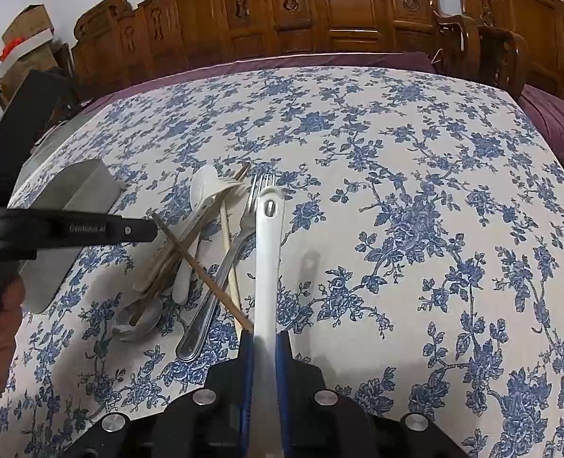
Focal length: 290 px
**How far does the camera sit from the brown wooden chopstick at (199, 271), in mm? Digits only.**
229

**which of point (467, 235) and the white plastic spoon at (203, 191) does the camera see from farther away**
white plastic spoon at (203, 191)

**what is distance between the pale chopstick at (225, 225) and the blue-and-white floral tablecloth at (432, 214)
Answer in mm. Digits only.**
187

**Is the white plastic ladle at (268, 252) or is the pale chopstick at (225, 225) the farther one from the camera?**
pale chopstick

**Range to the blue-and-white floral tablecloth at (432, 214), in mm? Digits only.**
236

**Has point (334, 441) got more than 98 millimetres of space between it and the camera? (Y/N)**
N.

